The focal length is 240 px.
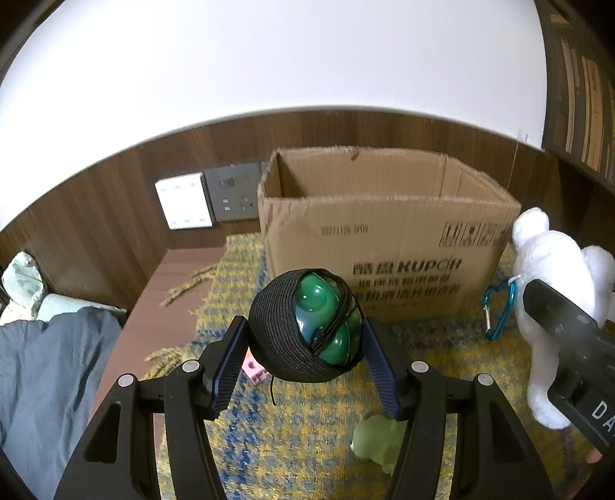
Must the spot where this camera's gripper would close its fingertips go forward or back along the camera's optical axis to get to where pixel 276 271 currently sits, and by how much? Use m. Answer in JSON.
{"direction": "forward", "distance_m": 0.059}

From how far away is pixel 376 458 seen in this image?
0.414ft

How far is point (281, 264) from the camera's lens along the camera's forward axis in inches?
7.20

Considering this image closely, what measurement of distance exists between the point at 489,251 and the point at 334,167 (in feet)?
0.657

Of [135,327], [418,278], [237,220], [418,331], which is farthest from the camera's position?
[237,220]

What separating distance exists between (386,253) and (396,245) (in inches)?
0.42

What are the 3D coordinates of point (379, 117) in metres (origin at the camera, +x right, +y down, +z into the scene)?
(0.097, -0.185, 0.253)

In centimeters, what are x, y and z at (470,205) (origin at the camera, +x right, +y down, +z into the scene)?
(12.7, -4.3, 14.5)

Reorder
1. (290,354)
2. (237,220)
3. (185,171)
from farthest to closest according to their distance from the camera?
1. (237,220)
2. (185,171)
3. (290,354)

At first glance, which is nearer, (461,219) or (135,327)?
(461,219)

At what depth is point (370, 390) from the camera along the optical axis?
190 mm

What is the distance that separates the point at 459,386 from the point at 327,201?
0.126 m

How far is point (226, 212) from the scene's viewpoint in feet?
1.131

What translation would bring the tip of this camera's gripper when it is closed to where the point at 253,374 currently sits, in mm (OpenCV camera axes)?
(-46, 67, 62)

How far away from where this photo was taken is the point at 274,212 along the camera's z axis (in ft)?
0.507

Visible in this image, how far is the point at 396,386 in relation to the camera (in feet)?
0.214

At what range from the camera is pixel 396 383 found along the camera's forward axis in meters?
0.066

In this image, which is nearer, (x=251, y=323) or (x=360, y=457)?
(x=251, y=323)

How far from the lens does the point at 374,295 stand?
208 millimetres

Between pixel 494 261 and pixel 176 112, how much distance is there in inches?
18.51

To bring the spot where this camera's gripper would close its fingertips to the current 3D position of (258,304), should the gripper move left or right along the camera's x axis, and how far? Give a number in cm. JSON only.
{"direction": "left", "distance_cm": 2.2}

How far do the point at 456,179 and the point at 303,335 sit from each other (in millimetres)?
285

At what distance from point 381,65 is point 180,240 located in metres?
0.441

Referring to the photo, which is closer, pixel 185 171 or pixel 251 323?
pixel 251 323

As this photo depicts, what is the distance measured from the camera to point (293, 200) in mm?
150

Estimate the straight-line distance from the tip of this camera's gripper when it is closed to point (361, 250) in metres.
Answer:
0.074

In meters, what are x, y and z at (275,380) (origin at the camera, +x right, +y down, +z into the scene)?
(-0.028, 0.114, 0.204)
